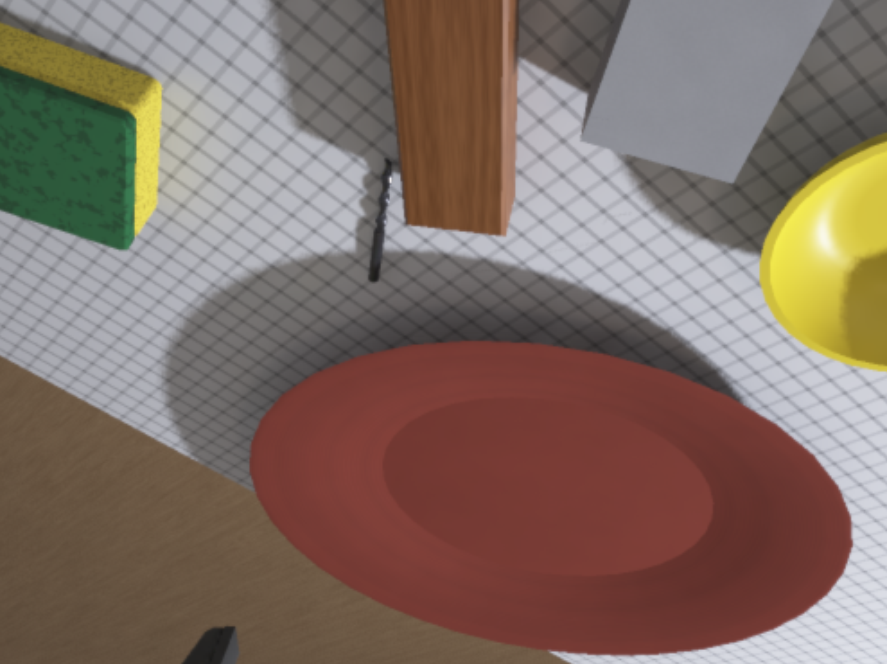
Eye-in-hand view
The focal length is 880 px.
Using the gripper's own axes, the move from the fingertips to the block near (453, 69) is 24 millimetres left, 55 millimetres up and 138 millimetres forward.
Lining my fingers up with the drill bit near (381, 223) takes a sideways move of 53 millimetres left.
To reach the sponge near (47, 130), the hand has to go left.
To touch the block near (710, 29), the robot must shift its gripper 39 millimetres right, 67 millimetres up and 121 millimetres forward.
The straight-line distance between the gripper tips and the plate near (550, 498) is 291 millimetres.
